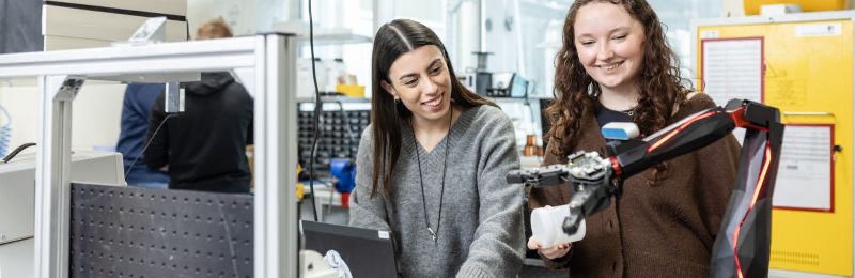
### Exceeds 0.3m in width: the white document on wall located at 806,169?
A) Yes B) No
B

### Determine the physical width of the red led light strip on robot arm located at 678,130.
0.01m.

### open gripper how much for the white plastic bottle?
A) 0.04m B) 0.07m C) 0.03m D) 0.13m
B

### At what distance from the camera does the red led light strip on robot arm located at 678,130 appear?
A) 1.00m B) 1.99m
B

### Depth comparison between the white plastic bottle and the silver necklace: which is farther?
A) the white plastic bottle B) the silver necklace
B

